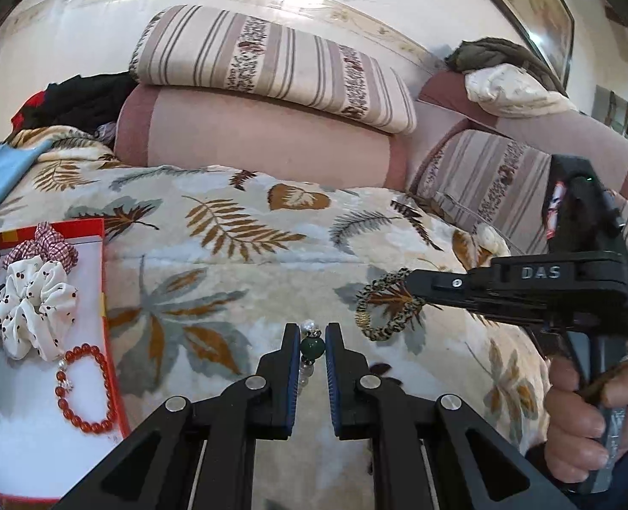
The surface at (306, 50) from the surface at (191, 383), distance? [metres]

roughly 0.708 metres

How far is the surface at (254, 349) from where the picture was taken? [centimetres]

roughly 19.8 centimetres

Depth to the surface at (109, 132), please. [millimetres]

roughly 431 millimetres

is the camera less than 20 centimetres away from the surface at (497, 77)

no

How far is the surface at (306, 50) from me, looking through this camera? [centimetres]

roughly 51.1 centimetres

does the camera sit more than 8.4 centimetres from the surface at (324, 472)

yes

